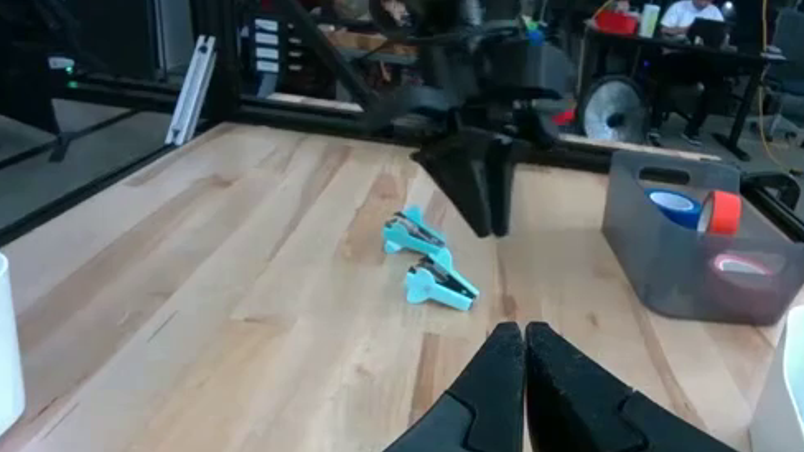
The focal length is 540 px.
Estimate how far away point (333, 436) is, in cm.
28.4
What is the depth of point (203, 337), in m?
0.339
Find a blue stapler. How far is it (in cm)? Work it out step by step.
Location: (407, 233)
Edge pixels: (383, 230), (437, 230)
Apparent size = 437 - 383 = 54 px
True size: about 4.8 cm
Distance = focal length * true size / apparent size = 540 * 4.8 / 54 = 48.0 cm
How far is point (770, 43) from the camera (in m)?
3.456
